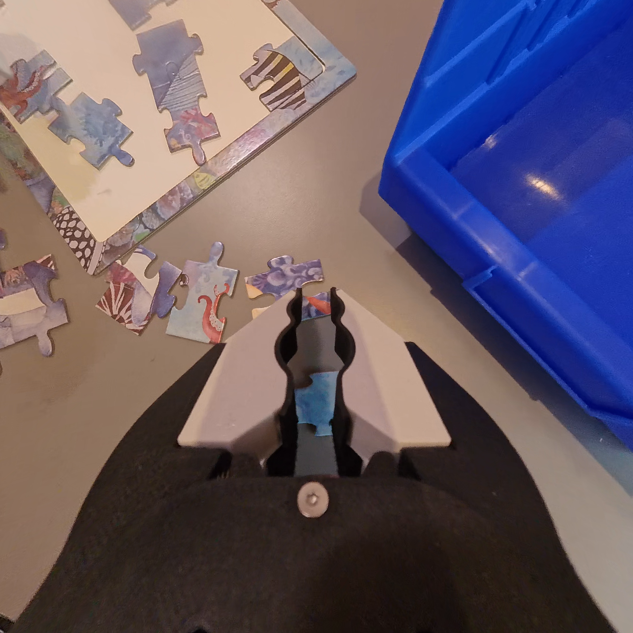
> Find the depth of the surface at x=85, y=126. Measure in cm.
17.9 cm
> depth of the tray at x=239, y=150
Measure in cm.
17.2 cm
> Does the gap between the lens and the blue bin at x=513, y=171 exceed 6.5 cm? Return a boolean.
true
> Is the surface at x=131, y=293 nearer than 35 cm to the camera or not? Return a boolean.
true
